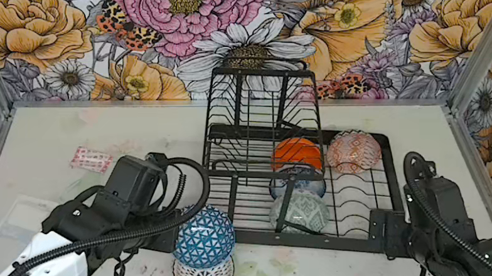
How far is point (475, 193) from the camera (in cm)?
107.7
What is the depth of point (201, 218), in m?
0.851
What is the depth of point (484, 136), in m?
1.178
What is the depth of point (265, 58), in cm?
118.0
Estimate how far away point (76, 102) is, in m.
1.279
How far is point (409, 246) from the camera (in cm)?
67.9
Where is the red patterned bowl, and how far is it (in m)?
(352, 149), 1.098 m
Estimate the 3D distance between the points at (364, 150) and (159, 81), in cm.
53.3
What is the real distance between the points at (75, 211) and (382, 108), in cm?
93.8
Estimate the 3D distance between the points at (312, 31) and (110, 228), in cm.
75.4
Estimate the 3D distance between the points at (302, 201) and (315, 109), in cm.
20.9
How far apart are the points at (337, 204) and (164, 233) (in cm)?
46.1
